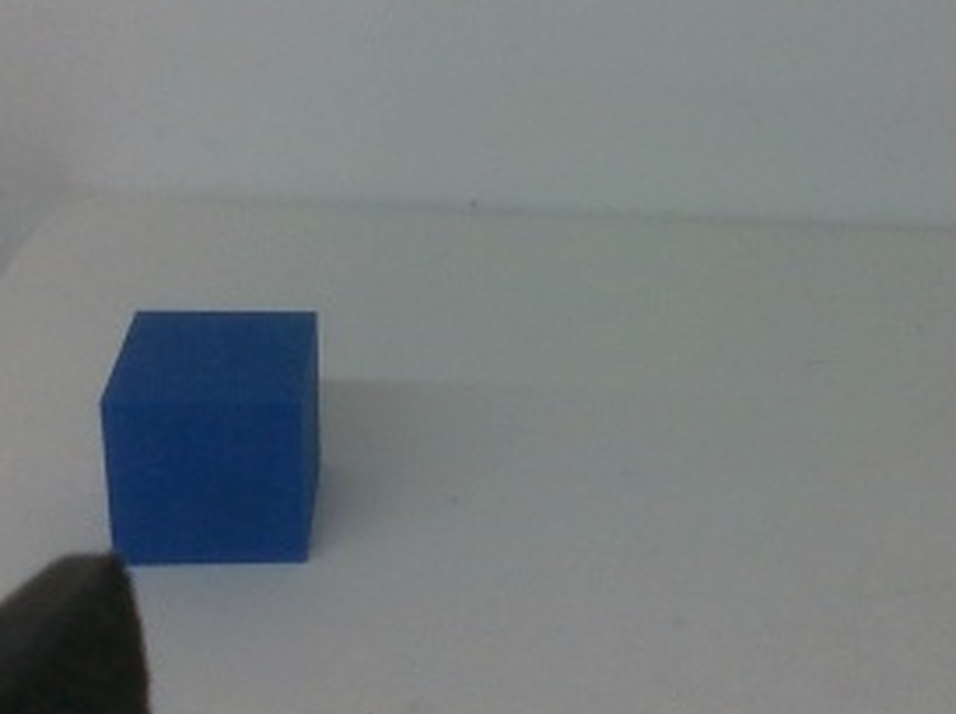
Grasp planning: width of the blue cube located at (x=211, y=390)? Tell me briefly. Just about 5.4 centimeters.
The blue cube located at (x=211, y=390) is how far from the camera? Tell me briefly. Somewhere near 41.8 centimeters.
